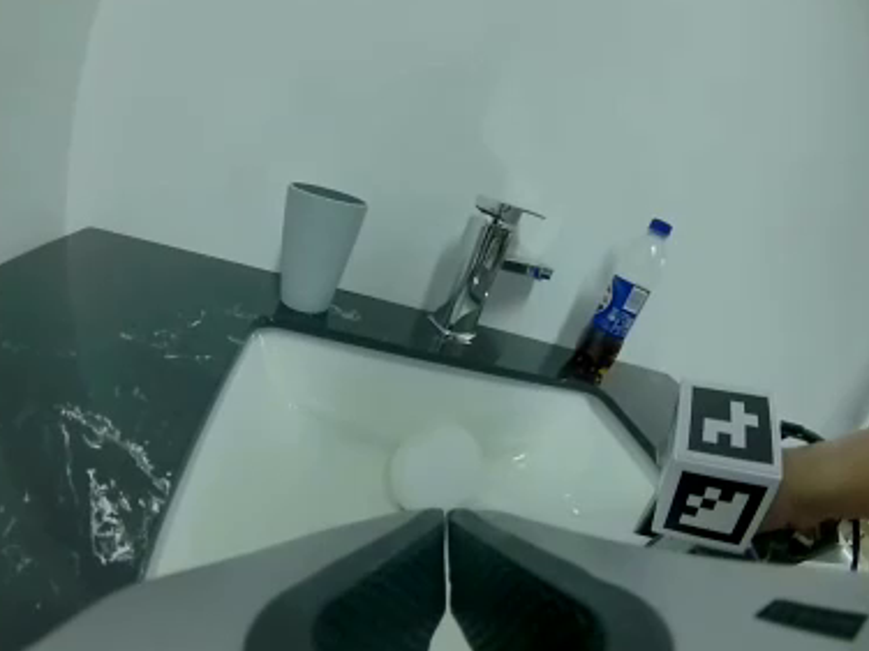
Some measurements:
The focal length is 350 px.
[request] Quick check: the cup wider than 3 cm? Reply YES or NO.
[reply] YES
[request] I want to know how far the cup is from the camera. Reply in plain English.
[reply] 33.7 cm from the camera.
